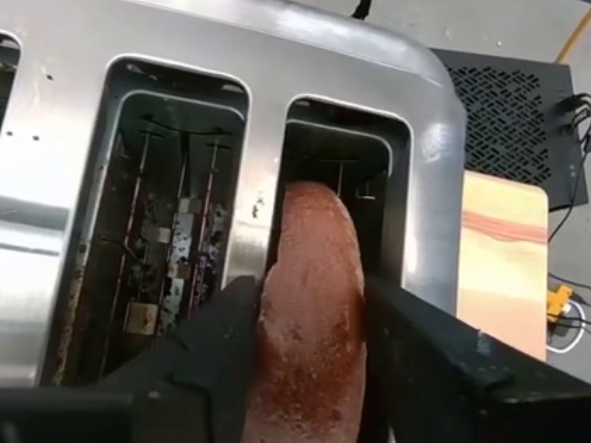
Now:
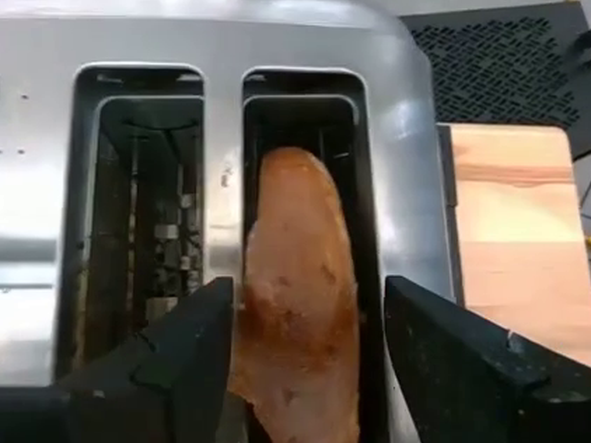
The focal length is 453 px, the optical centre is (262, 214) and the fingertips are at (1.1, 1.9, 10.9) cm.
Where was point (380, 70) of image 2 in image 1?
[427, 122]
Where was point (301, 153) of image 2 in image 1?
[328, 193]
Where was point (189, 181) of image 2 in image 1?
[190, 185]
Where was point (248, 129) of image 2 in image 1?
[283, 157]
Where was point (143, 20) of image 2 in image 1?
[192, 15]
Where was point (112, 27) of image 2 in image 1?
[157, 16]
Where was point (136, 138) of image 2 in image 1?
[149, 133]
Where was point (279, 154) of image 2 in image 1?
[306, 189]
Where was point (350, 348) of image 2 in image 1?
[357, 415]
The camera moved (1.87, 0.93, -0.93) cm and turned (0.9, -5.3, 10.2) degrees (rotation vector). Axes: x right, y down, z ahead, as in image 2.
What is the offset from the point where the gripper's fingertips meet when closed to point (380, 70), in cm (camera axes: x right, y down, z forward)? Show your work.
In image 1: (427, 122)
Lens distortion: small
Without the rotation = (427, 122) rotated by (-0.9, 5.3, -10.2) degrees = (456, 94)
Shift in x = 456 - 380 = 76 px
Pixels from centre = 456 - 262 = 194 px
Depth = (focal length * move right - pixels from centre * move ahead) / shift = (453 * 1.87 - 194 * (-0.93)) / 76 = (847.11 - (-180.42)) / 76 = 1027.53 / 76 = 13.5 cm
Right of the camera = (x - centre x) * depth / focal length = (380 - 262) * 13.5 / 453 = 3.5 cm
Down from the camera = (y - centre y) * depth / focal length = (70 - 214) * 13.5 / 453 = -4.3 cm
From the fingertips = (right, down, depth) - fingertips = (3.5, -4.3, 13.5) - (1.1, 1.9, 10.9) = (2.4, -6.2, 2.6) cm
Between the fingers? no
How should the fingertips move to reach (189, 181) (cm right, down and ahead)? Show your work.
In image 1: (190, 185)
Lens distortion: small
Without the rotation = (190, 185) rotated by (-0.9, 5.3, -10.2) degrees = (229, 202)
Shift in x = 229 - 189 = 40 px
Pixels from centre = 229 - 262 = -33 px
Depth = (focal length * move right - pixels from centre * move ahead) / shift = (453 * 1.87 - (-33) * (-0.93)) / 40 = (847.11 - 30.69) / 40 = 816.42 / 40 = 20.4 cm
Right of the camera = (x - centre x) * depth / focal length = (189 - 262) * 20.4 / 453 = -3.3 cm
Down from the camera = (y - centre y) * depth / focal length = (181 - 214) * 20.4 / 453 = -1.5 cm
From the fingertips = (right, down, depth) - fingertips = (-3.3, -1.5, 20.4) - (1.1, 1.9, 10.9) = (-4.4, -3.4, 9.5) cm
Between the fingers? no
